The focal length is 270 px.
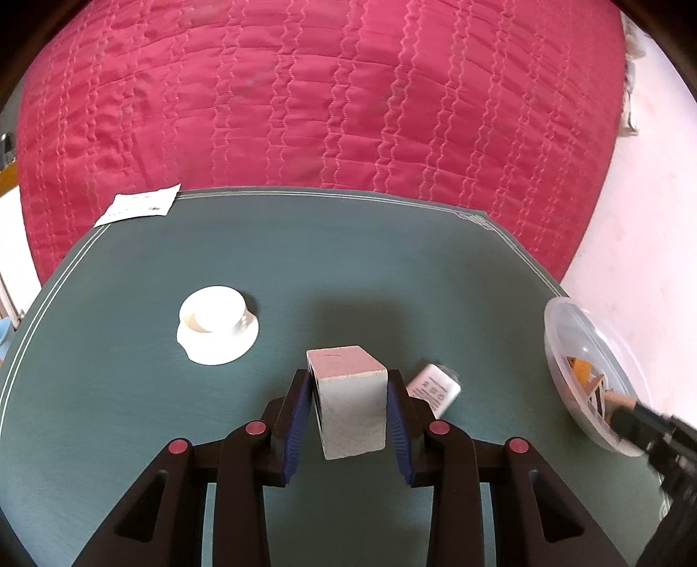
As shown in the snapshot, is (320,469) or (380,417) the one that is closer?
(380,417)

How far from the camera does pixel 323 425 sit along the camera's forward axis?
4.06 inches

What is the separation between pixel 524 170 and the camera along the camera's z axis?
47.7 cm

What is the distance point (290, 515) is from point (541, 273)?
483 mm

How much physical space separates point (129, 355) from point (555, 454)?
0.341 metres

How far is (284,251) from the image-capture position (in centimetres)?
28.0

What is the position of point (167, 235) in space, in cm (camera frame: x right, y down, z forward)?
(-22.7, -8.7, 27.1)

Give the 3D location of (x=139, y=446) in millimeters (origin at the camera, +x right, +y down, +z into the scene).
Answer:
(-127, 84, 108)

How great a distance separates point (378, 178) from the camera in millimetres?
461

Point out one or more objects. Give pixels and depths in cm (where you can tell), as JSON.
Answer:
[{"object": "saucer", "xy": [218, 352], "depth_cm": 16.6}, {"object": "pink quilted bed", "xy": [326, 96], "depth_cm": 34.6}, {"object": "bowl", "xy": [583, 375]}, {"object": "green table mat", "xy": [131, 414], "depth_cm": 12.0}, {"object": "white paper", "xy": [139, 207], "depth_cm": 30.6}, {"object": "pale grey-white cube", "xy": [351, 405], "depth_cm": 10.4}]

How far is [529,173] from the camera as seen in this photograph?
1.583ft

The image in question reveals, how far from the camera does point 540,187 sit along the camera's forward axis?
0.509 m

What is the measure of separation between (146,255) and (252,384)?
214mm

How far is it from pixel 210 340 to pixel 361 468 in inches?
4.87

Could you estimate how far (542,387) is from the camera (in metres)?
0.196

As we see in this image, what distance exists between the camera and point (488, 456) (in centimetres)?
6.6

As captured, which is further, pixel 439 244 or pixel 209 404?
pixel 439 244
